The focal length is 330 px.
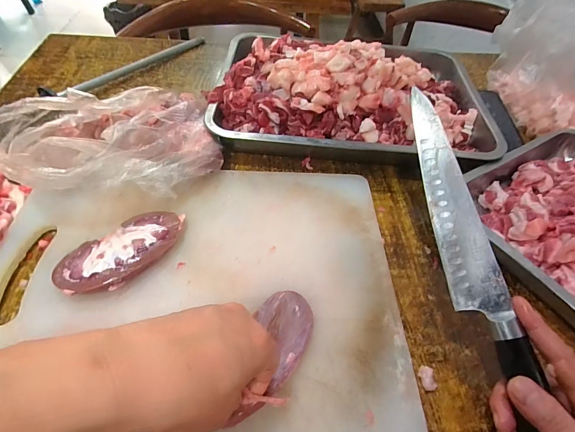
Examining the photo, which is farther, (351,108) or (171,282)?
(351,108)

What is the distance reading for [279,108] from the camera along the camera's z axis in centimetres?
42.6

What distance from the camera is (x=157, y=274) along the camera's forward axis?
318 mm

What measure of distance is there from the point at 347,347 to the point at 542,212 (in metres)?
0.266

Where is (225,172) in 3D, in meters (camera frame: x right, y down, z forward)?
(-0.077, -0.054, 0.413)

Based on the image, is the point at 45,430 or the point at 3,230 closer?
the point at 45,430

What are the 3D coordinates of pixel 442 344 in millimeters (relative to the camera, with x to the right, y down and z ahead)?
(145, 120, 310)

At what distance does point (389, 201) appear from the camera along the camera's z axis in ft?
1.367

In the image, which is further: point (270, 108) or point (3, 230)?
point (270, 108)

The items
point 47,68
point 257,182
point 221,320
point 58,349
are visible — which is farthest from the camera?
point 47,68

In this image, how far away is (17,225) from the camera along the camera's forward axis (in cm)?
34.1

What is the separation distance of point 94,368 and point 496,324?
273 millimetres

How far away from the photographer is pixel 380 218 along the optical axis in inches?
15.72

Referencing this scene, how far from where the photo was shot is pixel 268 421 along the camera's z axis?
25.4 cm

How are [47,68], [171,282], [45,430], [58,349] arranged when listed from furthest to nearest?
[47,68] → [171,282] → [58,349] → [45,430]

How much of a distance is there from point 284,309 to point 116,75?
486 mm

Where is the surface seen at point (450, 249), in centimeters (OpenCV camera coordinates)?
(13.7, 2.8, 28.1)

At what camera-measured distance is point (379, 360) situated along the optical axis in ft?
0.938

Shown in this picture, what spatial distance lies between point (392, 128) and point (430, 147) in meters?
0.157

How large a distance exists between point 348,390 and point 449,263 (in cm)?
13.4

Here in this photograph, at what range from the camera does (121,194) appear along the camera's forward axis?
1.266 feet

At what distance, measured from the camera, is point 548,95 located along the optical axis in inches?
19.23

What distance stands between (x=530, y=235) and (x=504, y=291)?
124 mm
